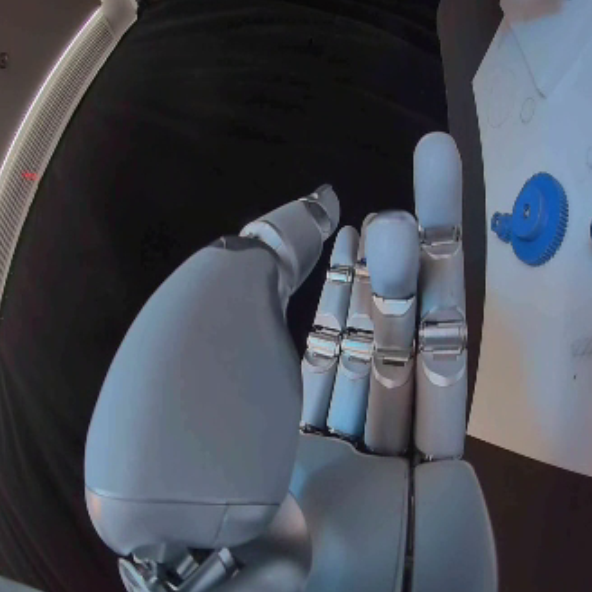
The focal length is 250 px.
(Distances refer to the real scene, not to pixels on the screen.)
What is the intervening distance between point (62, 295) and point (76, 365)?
0.692 feet

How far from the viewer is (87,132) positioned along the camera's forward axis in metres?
0.719

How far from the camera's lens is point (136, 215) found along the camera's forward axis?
2.089 feet

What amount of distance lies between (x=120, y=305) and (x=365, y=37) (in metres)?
1.143

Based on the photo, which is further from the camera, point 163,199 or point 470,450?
point 163,199

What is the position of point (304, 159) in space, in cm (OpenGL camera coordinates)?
(2.5, 29.8, -63.8)

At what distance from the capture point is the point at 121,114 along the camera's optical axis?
71.7 cm

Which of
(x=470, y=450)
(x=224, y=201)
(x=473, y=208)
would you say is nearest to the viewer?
(x=470, y=450)

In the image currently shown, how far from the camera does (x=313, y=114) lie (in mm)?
665

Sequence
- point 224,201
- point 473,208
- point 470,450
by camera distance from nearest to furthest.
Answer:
1. point 470,450
2. point 473,208
3. point 224,201

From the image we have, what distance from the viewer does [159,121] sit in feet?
2.269

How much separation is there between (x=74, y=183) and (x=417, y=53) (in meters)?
1.401

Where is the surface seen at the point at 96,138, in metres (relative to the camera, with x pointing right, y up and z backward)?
(-0.789, 0.509, -0.707)

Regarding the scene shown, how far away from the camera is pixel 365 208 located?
0.608 meters

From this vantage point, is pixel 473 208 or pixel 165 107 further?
pixel 165 107

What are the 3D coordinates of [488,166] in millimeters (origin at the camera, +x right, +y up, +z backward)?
(231, 120, -229)

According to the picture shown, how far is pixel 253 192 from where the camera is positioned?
0.628 m

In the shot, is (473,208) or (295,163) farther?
(295,163)

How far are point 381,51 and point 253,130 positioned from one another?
56.4 cm

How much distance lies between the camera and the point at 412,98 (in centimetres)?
68.3

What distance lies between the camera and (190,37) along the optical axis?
0.771 m

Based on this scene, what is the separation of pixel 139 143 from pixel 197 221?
377mm

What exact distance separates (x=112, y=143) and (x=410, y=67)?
1.127 m
